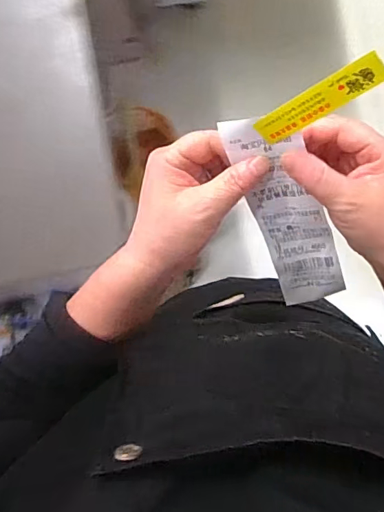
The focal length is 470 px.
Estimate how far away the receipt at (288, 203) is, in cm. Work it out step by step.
Endpoints: (252, 119), (320, 299)
Actual size ≈ 14.6 cm
Size in the image = sqrt((320 - 252)^2 + (299 - 119)^2) = 192 px
Distance = focal length * actual size / size in the image = 470 * 14.6 / 192 = 35.7 cm
